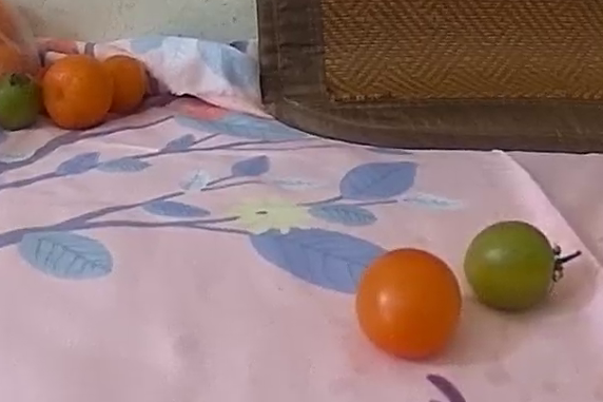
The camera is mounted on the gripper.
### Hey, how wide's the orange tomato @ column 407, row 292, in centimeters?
about 3.0 centimeters

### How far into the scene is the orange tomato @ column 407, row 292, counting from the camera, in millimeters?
about 217 millimeters

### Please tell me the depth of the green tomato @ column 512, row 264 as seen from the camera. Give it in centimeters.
about 24.0 centimeters

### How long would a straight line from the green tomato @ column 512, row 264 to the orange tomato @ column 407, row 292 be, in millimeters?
about 41 millimeters

